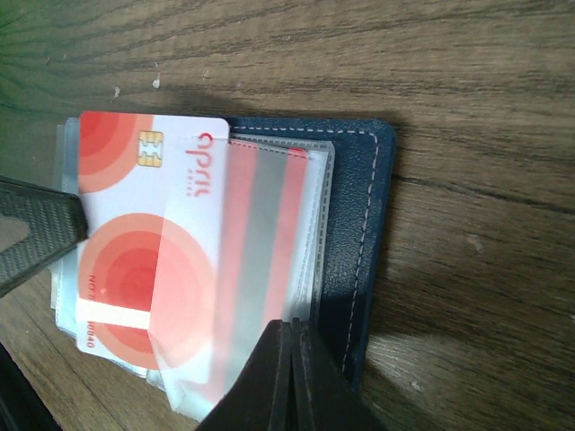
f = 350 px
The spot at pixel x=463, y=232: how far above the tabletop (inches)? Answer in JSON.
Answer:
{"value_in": 0.0}
